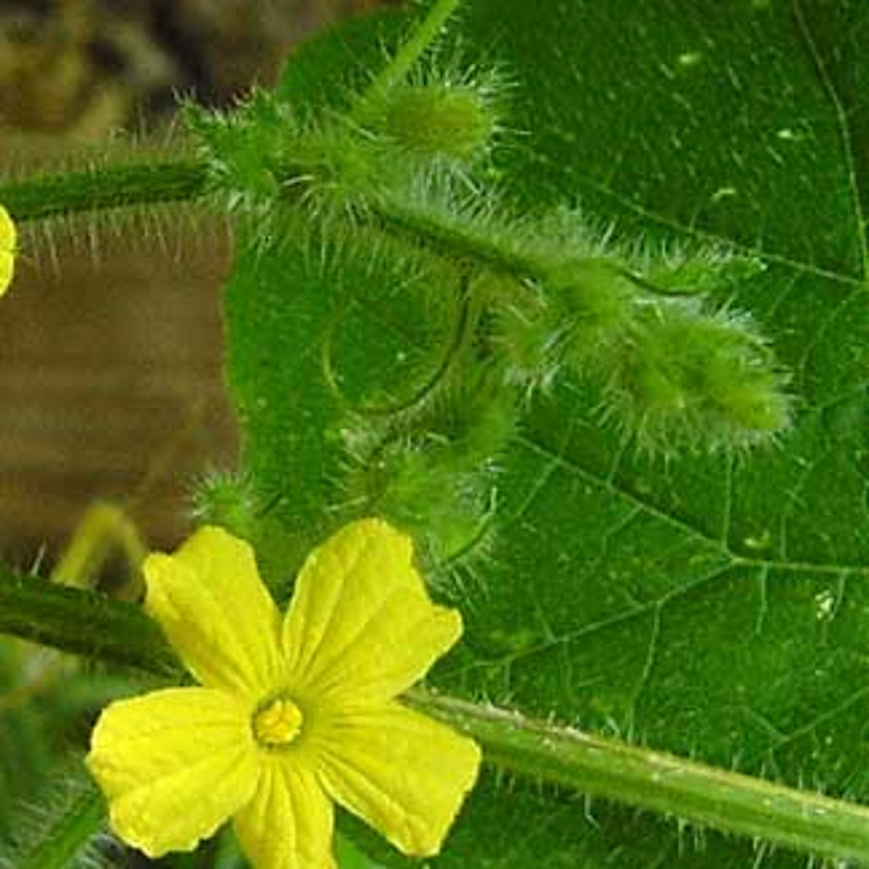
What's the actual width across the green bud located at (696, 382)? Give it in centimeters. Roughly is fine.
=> 1
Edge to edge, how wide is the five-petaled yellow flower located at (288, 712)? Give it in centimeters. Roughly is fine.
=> 3
